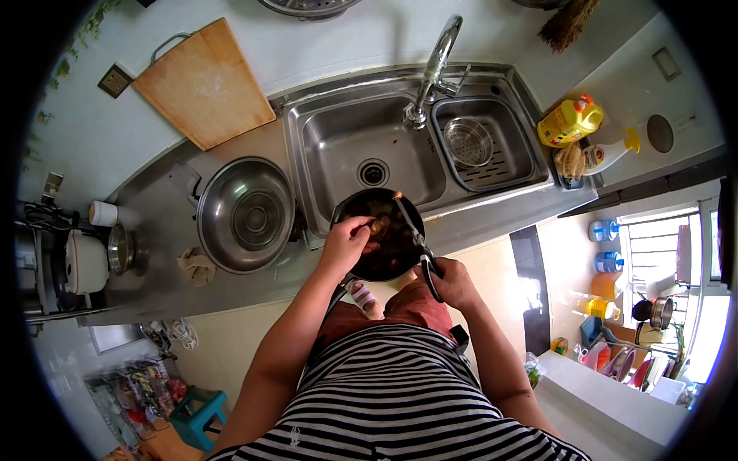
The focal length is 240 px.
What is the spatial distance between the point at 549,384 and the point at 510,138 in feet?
4.65

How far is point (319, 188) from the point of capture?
71.6cm

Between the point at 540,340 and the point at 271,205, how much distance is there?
189.4cm

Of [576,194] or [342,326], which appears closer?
[342,326]

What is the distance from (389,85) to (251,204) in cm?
50.9

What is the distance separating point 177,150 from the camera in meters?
0.53

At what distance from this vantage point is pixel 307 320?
0.33 meters

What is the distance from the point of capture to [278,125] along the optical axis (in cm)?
57.5

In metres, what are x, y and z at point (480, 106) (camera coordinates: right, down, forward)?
(0.372, -0.452, 0.702)

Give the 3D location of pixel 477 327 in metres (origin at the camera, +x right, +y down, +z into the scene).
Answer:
(0.169, 0.158, 0.346)

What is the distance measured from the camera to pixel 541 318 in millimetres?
1325

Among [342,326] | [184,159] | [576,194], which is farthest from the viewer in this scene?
[576,194]

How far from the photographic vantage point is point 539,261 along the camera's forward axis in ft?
4.38

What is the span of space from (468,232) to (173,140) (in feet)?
2.95

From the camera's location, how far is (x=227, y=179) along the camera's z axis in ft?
1.61

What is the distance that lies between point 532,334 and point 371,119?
5.620 ft

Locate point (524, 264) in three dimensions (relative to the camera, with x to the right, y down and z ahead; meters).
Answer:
(0.975, 0.212, 1.332)

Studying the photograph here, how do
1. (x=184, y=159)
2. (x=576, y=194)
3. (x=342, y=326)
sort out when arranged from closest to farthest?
(x=342, y=326) → (x=184, y=159) → (x=576, y=194)

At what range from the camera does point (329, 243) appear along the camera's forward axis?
1.252 feet

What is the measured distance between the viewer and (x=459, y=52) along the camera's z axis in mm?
534

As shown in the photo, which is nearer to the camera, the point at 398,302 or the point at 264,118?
the point at 264,118

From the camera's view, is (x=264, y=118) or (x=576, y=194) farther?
(x=576, y=194)

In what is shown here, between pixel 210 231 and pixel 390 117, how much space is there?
66.5 centimetres
